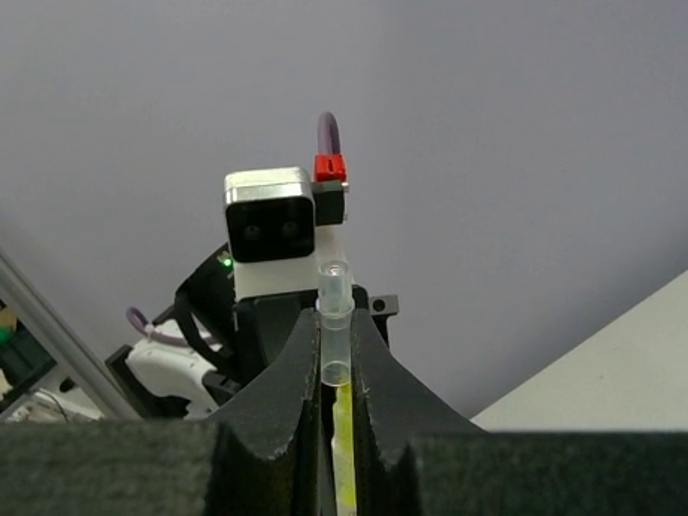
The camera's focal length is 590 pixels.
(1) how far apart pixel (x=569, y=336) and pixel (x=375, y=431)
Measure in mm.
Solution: about 805 mm
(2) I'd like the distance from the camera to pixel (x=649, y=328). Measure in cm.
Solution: about 71.0 cm
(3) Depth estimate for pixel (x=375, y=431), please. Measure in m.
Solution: about 0.077 m
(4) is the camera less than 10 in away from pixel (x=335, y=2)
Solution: nope
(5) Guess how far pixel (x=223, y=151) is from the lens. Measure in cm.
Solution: about 71.7 cm
